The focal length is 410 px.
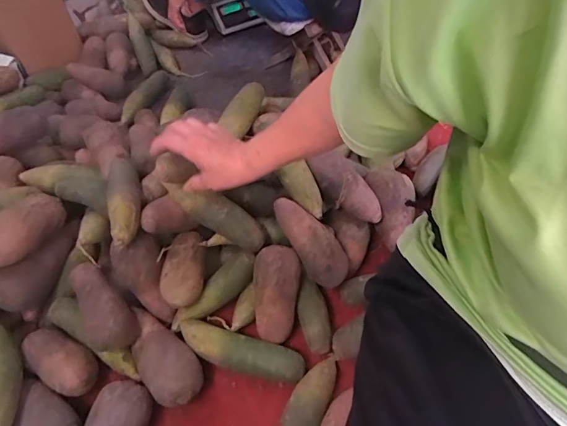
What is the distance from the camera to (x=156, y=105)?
1.121 m

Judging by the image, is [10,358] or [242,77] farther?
[242,77]

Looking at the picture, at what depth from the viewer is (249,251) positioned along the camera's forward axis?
2.188 feet

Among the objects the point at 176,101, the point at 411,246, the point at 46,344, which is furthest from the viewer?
the point at 176,101

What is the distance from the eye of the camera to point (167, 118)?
38.97 inches

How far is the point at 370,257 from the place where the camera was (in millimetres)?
777

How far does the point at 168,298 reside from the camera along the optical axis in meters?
0.651

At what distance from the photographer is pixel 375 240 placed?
774 millimetres

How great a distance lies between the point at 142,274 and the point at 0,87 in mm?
665

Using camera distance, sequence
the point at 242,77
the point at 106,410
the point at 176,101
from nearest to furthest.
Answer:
the point at 106,410 → the point at 176,101 → the point at 242,77

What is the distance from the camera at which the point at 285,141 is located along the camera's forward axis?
481 mm

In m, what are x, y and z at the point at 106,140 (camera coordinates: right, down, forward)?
(-0.325, -0.134, 0.755)

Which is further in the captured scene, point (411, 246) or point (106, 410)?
point (106, 410)

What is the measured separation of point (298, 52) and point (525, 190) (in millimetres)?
1015

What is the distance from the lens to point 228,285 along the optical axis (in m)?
0.672

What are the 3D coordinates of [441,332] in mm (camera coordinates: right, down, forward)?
(123, 93, 320)

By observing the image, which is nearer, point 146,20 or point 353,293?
point 353,293

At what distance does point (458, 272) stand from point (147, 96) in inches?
40.30

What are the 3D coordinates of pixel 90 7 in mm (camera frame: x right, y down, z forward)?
(-648, -690, 1380)

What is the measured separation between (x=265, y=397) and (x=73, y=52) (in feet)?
4.657

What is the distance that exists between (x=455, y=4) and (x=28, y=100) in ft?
3.732

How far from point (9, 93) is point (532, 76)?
113.9 cm

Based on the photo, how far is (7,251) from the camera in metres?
0.643
